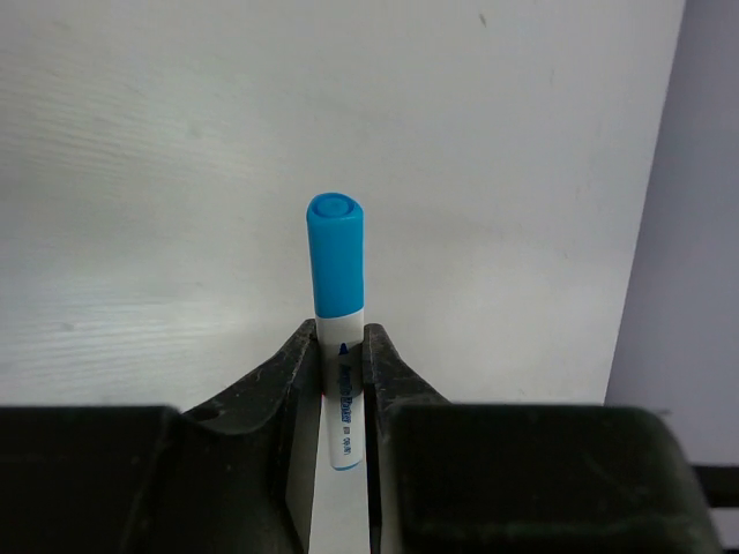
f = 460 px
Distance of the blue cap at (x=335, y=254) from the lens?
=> Looking through the camera, the blue cap at (x=335, y=254) is about 4.4 inches away.
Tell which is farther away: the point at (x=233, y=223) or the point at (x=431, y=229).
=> Between the point at (x=233, y=223) and the point at (x=431, y=229), the object deeper in the scene is the point at (x=431, y=229).
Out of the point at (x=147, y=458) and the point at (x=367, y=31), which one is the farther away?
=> Of the point at (x=147, y=458) and the point at (x=367, y=31), the one sitting further away is the point at (x=367, y=31).
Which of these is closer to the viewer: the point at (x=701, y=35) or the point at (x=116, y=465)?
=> Between the point at (x=701, y=35) and the point at (x=116, y=465), the one more in the foreground is the point at (x=116, y=465).
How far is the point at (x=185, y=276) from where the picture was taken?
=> From the viewpoint of this photo, the point at (x=185, y=276) is 10.0 inches away.
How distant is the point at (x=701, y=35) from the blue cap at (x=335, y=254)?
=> Straight-line distance, the blue cap at (x=335, y=254) to the point at (x=701, y=35): 29.8 inches.
